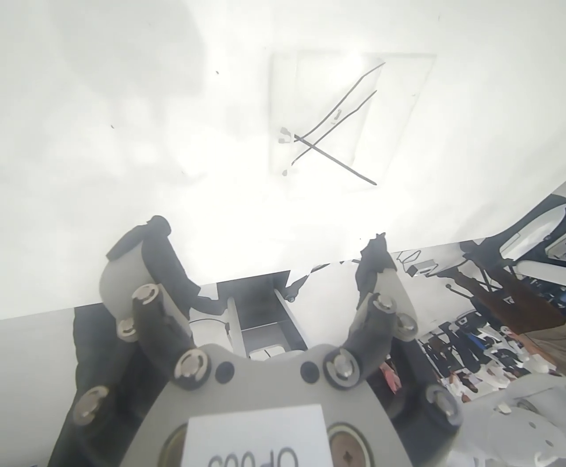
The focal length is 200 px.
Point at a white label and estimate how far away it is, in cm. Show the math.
Position in the image: (288, 437)
Edges: (186, 435), (326, 435)
Apparent size = 326 - 186 = 140 px
True size ≈ 3.2 cm
Depth = focal length * true size / apparent size = 200 * 3.2 / 140 = 4.6 cm
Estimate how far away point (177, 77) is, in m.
0.126
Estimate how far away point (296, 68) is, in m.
0.141
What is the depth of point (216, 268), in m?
0.252
